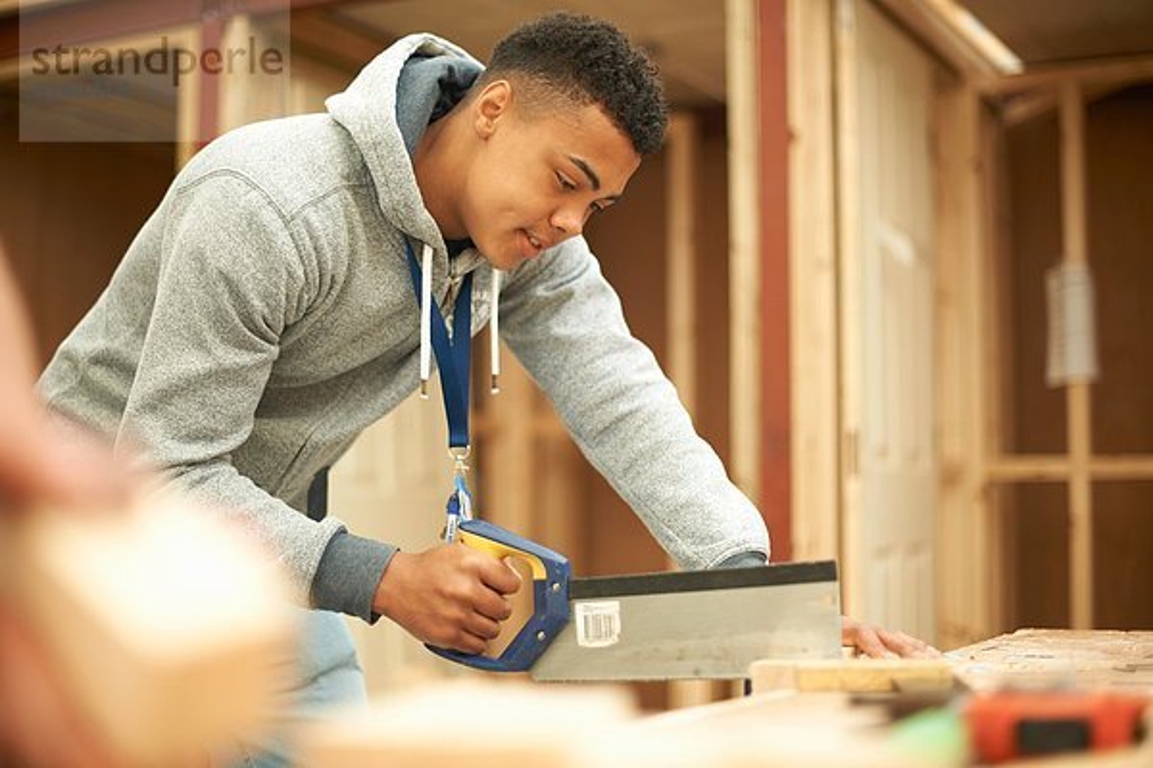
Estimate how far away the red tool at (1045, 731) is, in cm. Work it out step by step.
Edges: (965, 726), (1148, 708)
Actual size across the view ≈ 8.4 cm
Size in pixels = √((1148 - 965)² + (726 - 708)²) = 184 px
Focal length ≈ 1390 px
Distance from the camera = focal length · actual size / size in pixels = 1390 · 8.4 / 184 = 63.5 cm
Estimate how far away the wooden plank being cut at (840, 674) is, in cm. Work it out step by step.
Edges: (750, 676), (955, 674)
Actual size across the view ≈ 13.6 cm
Size in pixels = √((955 - 750)² + (676 - 674)²) = 205 px
Distance from the camera = focal length · actual size / size in pixels = 1390 · 13.6 / 205 = 92.2 cm
